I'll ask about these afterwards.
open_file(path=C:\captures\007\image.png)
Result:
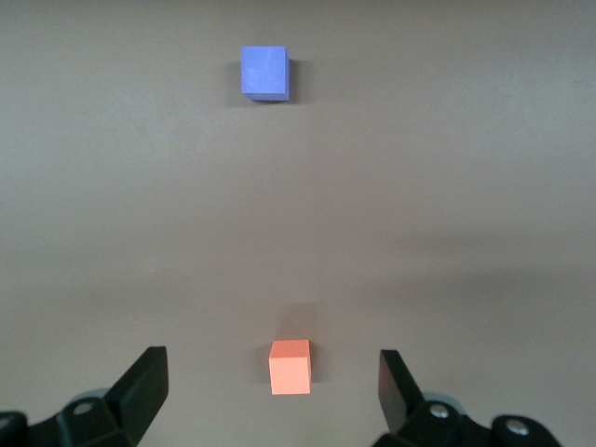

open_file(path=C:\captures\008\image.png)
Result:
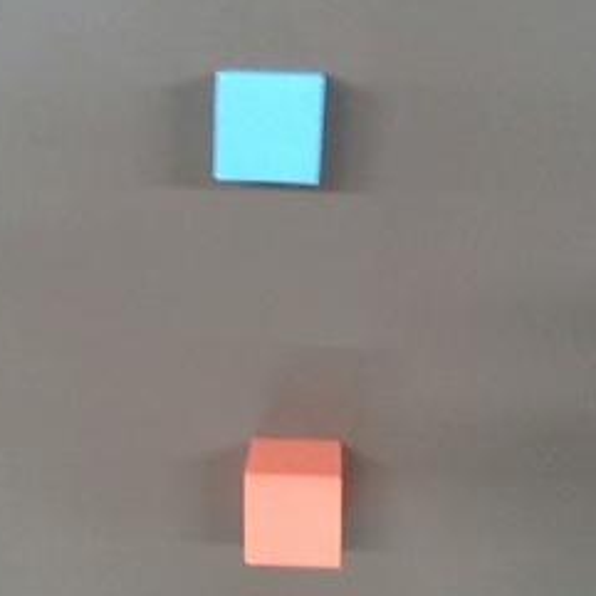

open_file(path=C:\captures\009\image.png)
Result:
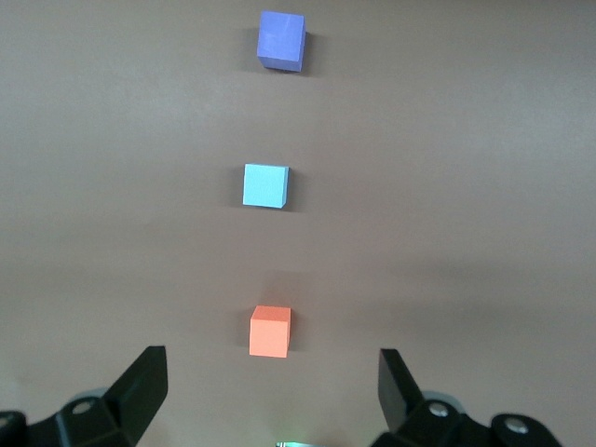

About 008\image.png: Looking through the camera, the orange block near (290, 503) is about 60 centimetres away.
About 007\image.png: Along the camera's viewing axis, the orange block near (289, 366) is 56 centimetres out.
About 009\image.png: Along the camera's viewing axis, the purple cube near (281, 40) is 50 centimetres out.
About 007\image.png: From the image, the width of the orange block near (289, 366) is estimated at 7 centimetres.
